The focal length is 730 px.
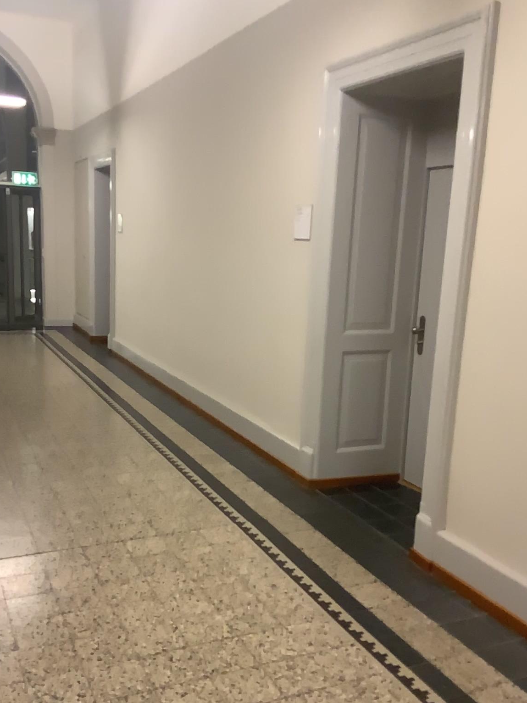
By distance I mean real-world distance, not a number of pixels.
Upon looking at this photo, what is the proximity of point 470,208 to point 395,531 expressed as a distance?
173 centimetres

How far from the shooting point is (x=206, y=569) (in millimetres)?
3338

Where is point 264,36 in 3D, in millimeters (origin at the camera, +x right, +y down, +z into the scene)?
(6, -2141, 4979)

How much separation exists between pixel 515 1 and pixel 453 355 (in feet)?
4.82

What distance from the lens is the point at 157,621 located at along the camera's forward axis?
287 centimetres

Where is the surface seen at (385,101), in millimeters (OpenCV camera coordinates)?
(699, -1442, 4246)

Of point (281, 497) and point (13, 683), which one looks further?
point (281, 497)

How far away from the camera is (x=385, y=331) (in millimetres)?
4561

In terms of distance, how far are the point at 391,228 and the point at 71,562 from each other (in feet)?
8.72

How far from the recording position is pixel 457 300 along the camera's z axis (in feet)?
10.8

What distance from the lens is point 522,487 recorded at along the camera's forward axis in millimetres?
2986

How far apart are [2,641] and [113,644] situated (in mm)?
409

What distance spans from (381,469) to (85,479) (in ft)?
6.15

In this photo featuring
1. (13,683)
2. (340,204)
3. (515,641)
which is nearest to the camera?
(13,683)

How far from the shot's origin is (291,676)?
2555mm

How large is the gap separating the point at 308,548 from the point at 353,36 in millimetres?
2765

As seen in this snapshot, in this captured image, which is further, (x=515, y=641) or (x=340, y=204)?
(x=340, y=204)

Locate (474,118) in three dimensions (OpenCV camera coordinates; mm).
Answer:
(895, -989, 3138)

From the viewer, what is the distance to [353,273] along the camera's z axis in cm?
439

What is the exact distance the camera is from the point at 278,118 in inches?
189

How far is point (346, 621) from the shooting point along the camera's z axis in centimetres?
294

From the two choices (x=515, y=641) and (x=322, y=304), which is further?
(x=322, y=304)

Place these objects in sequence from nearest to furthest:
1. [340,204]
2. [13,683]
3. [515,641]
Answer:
[13,683] → [515,641] → [340,204]
